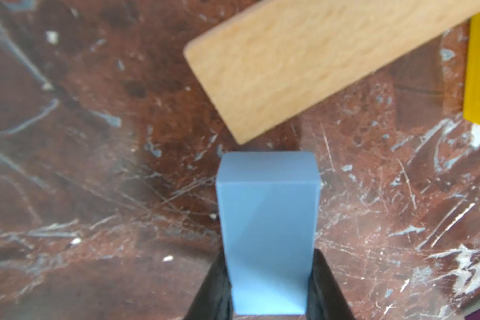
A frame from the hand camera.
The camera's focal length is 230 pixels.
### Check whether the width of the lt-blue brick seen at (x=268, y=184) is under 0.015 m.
nope

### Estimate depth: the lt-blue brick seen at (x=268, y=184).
That's 63 mm.

